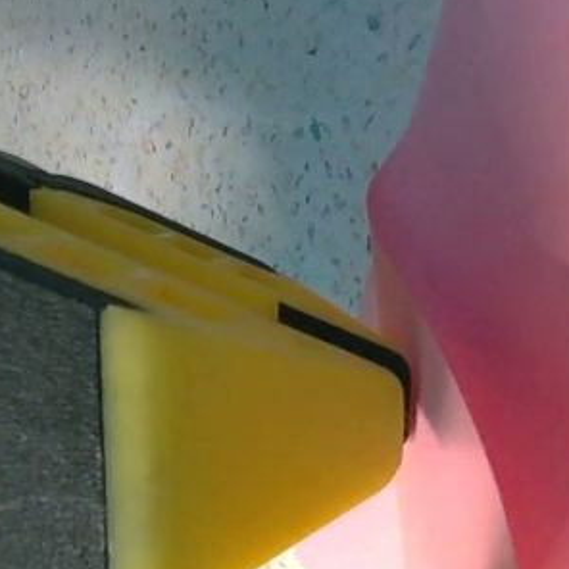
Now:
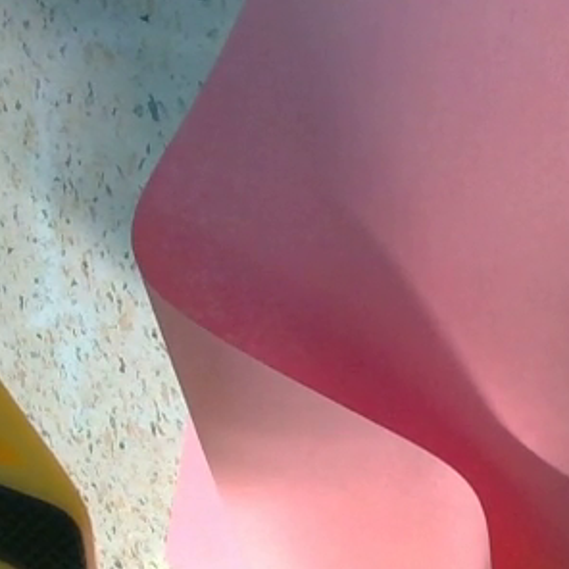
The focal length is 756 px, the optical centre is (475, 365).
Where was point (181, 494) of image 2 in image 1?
hidden
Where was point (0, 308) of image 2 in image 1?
hidden
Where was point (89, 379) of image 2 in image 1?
hidden
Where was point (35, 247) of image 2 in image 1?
hidden
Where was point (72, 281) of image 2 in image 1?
hidden
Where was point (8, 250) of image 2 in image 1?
hidden
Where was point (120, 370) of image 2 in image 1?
hidden
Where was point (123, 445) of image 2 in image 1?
hidden
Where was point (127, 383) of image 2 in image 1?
hidden
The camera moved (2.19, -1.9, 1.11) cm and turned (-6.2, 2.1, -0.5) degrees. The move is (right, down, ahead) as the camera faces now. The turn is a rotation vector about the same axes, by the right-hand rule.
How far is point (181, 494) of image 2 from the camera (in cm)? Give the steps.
Same point in image 1: hidden, so can't triangulate
Estimated depth: about 16.5 cm
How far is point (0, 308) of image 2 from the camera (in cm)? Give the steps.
Same point in image 1: hidden, so can't triangulate
Estimated depth: about 21.9 cm
